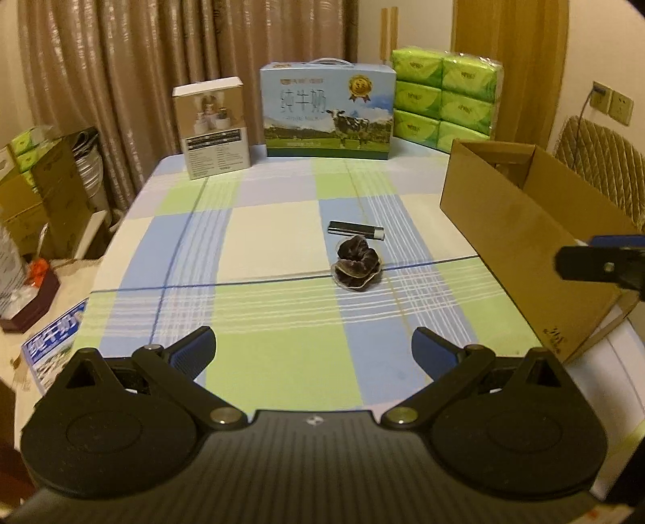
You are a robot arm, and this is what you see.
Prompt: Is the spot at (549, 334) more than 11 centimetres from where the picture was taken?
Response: Yes

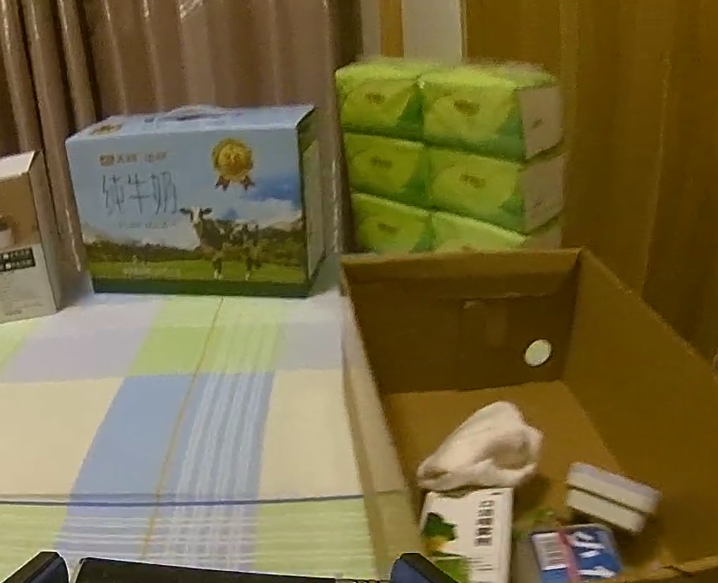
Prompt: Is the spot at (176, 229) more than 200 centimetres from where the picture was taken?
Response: No

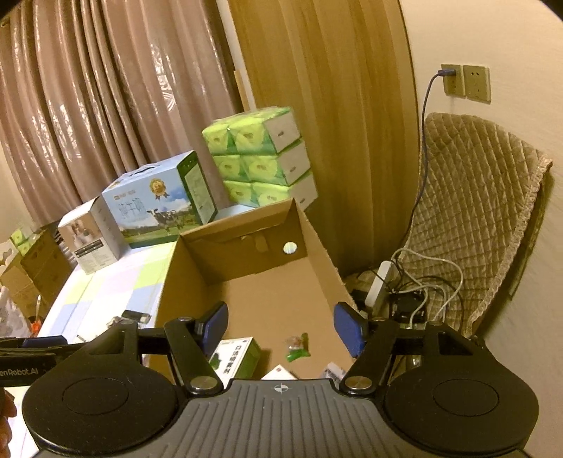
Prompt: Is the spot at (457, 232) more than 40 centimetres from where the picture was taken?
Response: Yes

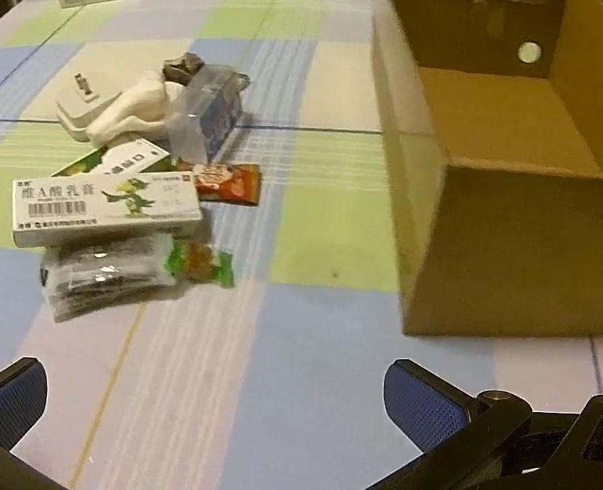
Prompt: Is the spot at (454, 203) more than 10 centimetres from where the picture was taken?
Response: Yes

